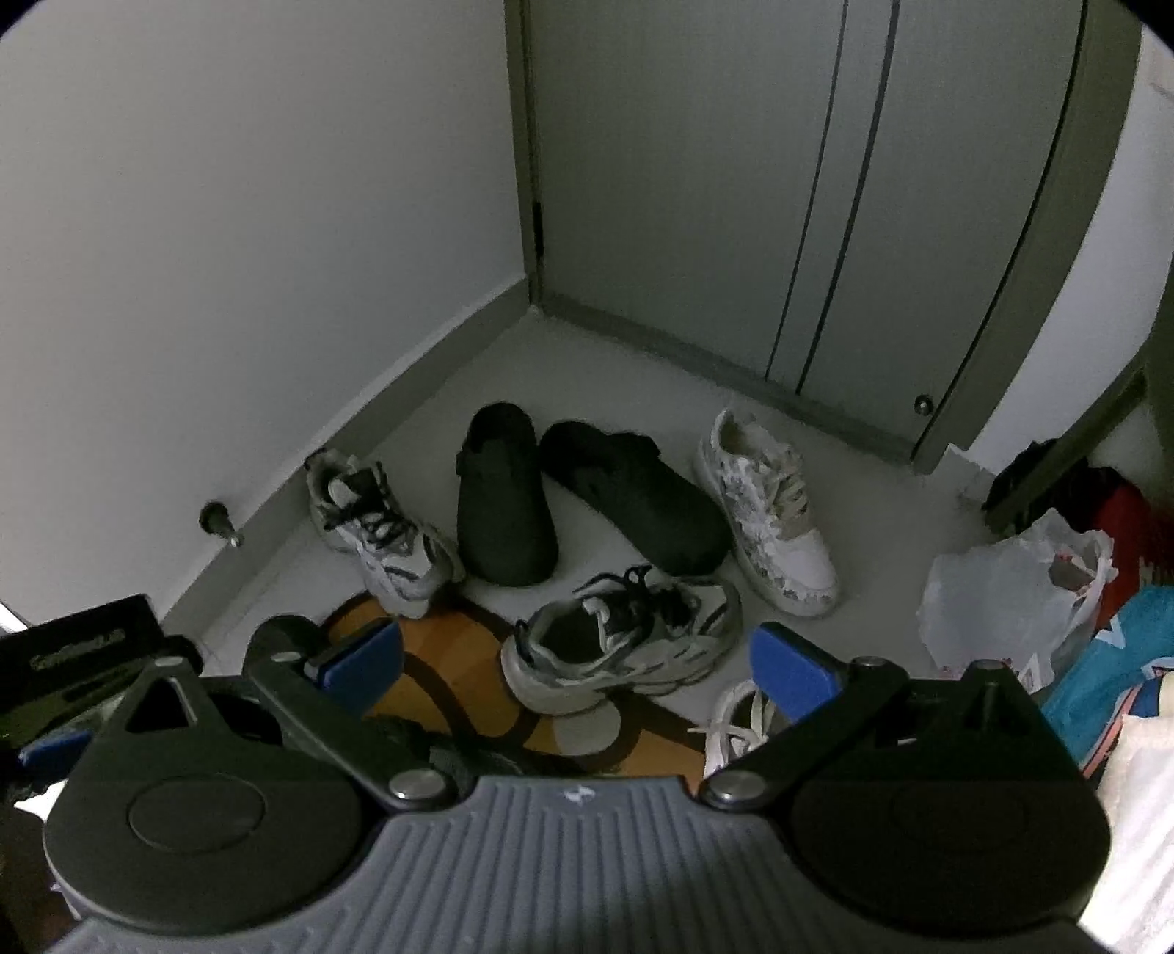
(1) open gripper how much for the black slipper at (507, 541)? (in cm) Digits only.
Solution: 10.8
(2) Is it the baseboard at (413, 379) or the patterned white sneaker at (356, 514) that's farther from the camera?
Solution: baseboard
